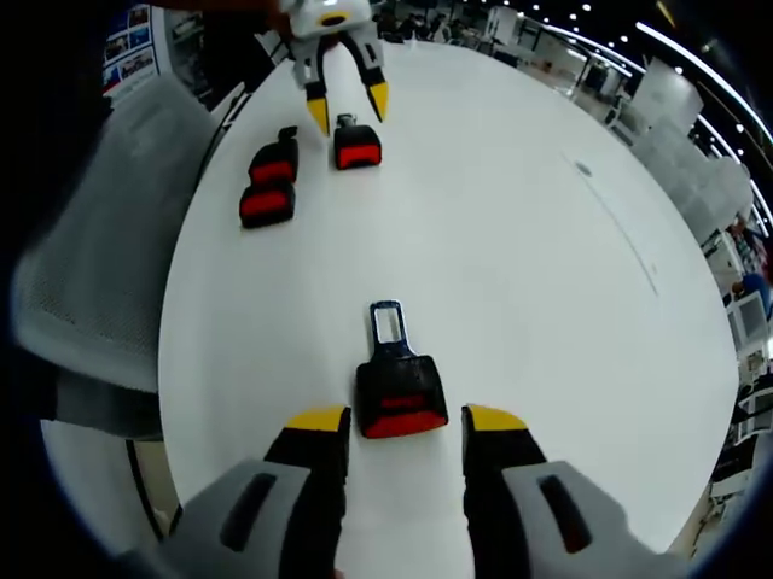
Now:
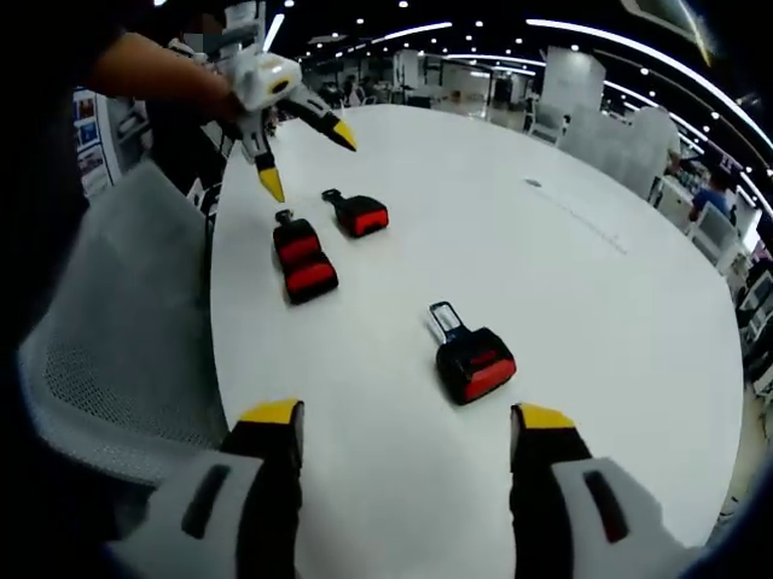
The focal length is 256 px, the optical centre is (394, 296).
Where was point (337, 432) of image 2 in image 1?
[230, 369]
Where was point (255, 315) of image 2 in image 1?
[214, 232]
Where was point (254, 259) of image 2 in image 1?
[239, 175]
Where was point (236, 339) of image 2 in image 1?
[191, 253]
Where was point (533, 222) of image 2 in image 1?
[561, 210]
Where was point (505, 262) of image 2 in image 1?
[499, 244]
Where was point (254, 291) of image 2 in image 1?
[224, 207]
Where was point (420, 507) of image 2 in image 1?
hidden
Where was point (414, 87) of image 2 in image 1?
[505, 43]
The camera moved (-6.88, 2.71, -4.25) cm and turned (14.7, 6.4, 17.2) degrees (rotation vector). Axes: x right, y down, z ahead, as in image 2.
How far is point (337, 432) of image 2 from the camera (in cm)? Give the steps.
In image 1: (230, 369)
Lens distortion: too large to triangulate
Depth ≈ 16.1 cm
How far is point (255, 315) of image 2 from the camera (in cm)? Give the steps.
In image 1: (214, 232)
Lens distortion: too large to triangulate
Depth ≈ 23.3 cm
